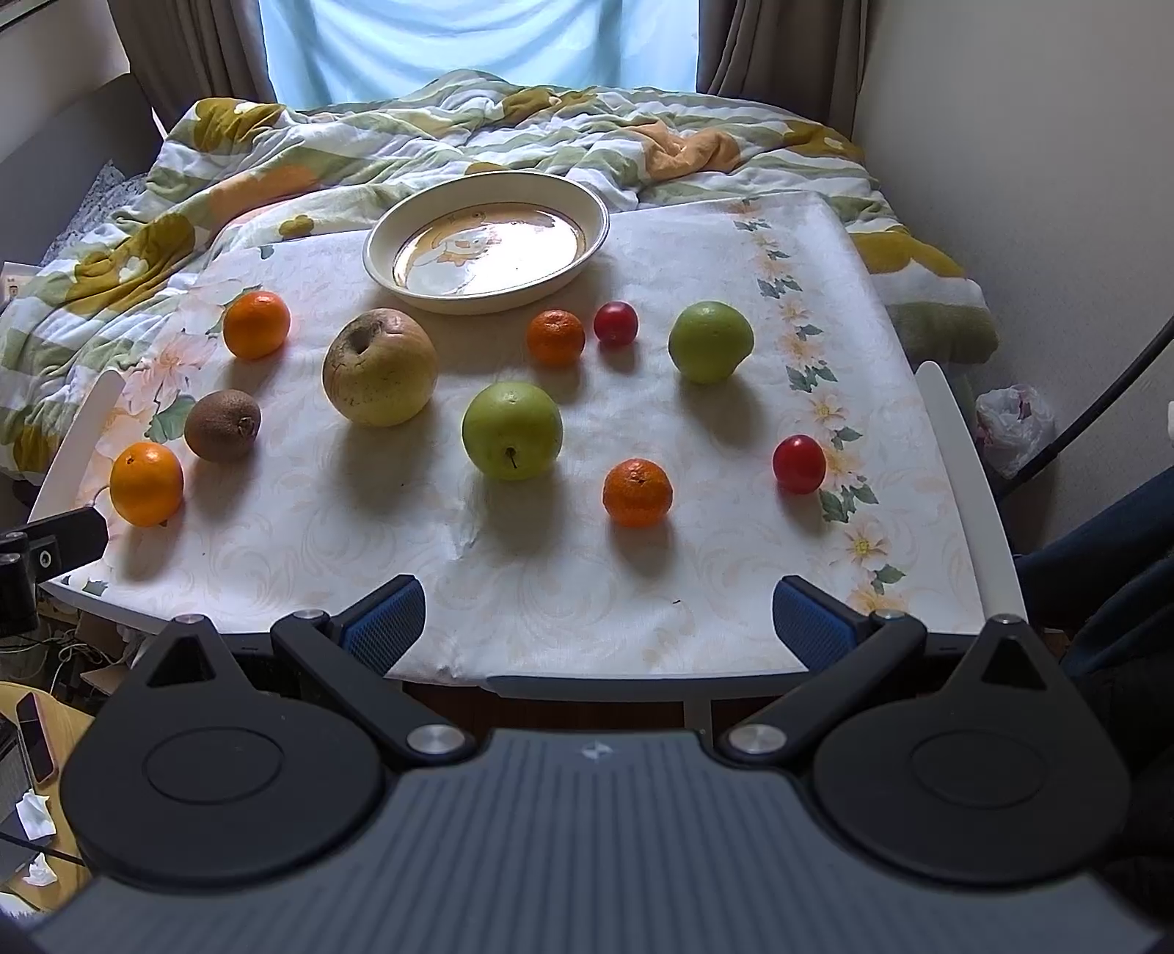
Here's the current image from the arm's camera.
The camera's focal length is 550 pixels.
Measured across, the green apple seen at [511, 428] comes to 5 cm.
The red tomato seen at [800, 465] has a depth from the camera of 28 cm.
Along the camera's viewing axis, the green apple seen at [511, 428] is 28 cm out.
